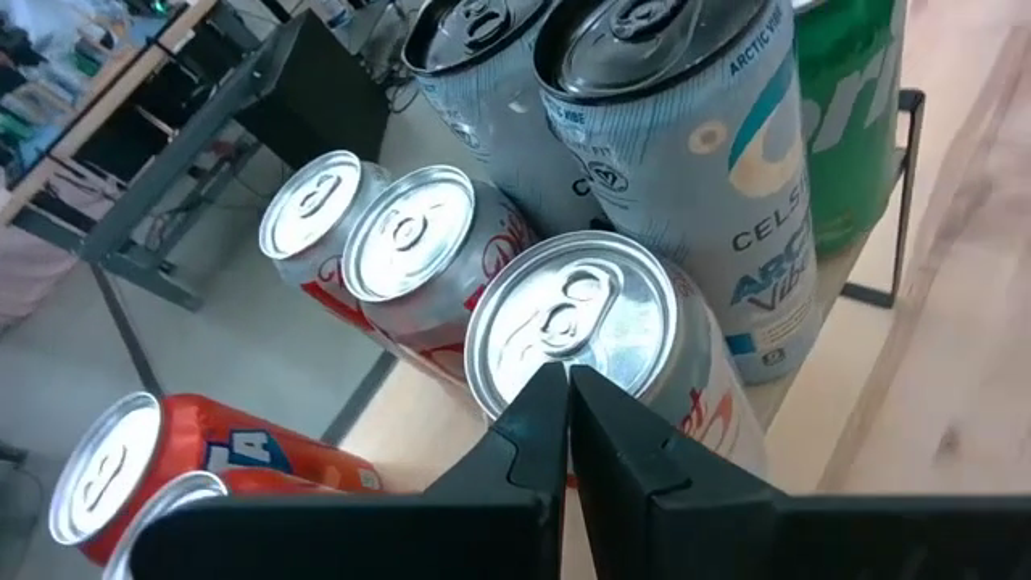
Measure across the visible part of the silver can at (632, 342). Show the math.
Actual size ~ 6.7 cm
Edges: (477, 311), (731, 363)
Apparent size = sqrt((731 - 477)**2 + (363 - 311)**2) = 259 px
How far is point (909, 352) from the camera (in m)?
0.320
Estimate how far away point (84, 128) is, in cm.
203.3
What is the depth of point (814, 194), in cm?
18.4
